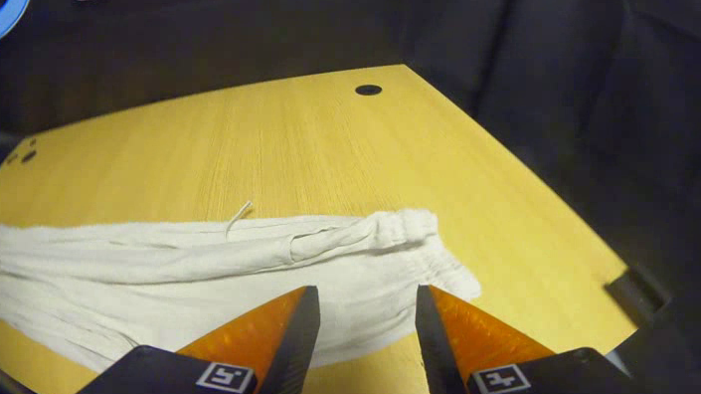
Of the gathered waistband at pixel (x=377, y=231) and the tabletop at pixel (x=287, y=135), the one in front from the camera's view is the gathered waistband.
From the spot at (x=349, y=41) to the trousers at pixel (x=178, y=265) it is 60 centimeters.
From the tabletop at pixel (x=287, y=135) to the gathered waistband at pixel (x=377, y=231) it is 30 centimeters.
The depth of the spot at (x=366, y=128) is 52 centimeters.
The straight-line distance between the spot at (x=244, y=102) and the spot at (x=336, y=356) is 56 centimeters.
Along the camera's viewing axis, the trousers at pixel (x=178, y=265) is 29 centimeters out.
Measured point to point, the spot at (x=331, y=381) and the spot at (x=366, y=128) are 43 centimeters apart.
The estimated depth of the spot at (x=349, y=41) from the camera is 62 centimeters.
